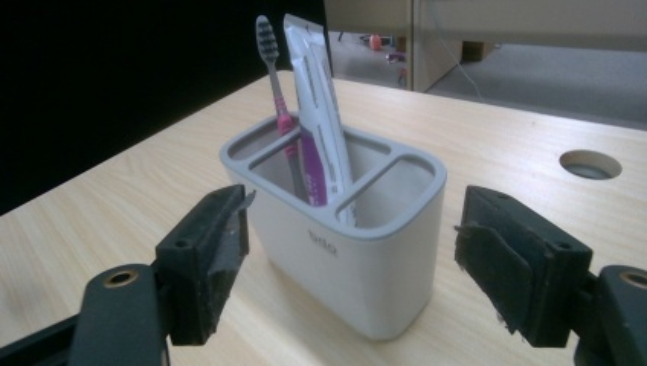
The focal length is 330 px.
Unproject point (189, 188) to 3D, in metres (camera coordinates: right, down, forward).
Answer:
(-0.162, 0.005, 0.405)

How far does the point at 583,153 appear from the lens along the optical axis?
13.32 inches

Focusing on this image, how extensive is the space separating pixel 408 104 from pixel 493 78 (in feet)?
5.643

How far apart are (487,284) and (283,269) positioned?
209mm

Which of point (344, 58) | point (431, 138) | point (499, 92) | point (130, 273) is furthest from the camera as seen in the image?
point (344, 58)

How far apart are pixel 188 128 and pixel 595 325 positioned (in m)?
0.551

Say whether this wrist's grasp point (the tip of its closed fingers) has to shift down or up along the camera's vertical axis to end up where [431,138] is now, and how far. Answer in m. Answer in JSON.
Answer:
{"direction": "up", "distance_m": 0.064}

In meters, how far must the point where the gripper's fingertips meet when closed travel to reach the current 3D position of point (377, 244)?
0.048

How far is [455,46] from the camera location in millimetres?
2030

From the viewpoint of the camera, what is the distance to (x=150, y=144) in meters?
0.512

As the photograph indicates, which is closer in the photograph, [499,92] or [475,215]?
[475,215]

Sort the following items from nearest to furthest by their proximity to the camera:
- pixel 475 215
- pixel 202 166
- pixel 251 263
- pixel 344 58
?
pixel 475 215 → pixel 251 263 → pixel 202 166 → pixel 344 58

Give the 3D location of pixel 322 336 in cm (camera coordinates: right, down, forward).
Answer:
(0.0, 10.9, 23.6)

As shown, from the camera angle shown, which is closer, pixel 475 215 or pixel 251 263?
pixel 475 215

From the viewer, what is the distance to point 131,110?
53.8 centimetres

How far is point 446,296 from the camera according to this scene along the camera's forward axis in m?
0.244

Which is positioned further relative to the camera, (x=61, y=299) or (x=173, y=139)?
(x=173, y=139)

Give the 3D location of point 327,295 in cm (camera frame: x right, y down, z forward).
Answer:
(0.4, 7.7, 22.8)

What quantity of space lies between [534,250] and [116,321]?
0.079m

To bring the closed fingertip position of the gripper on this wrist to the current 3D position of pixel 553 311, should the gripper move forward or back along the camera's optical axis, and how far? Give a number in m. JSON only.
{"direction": "back", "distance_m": 0.044}

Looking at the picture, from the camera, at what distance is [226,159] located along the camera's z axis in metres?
0.223

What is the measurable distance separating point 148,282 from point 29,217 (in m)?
0.483

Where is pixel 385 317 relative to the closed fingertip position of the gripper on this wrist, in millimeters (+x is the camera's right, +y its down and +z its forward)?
(29, 73, 89)

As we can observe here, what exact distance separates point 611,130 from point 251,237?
15.81 inches

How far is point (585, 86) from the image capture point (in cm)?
166.0

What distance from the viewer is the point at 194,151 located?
47.1cm

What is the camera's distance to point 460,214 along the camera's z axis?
0.304 m
